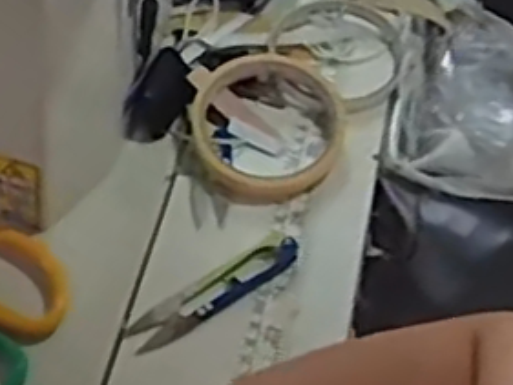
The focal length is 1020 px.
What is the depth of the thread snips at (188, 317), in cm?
55.1
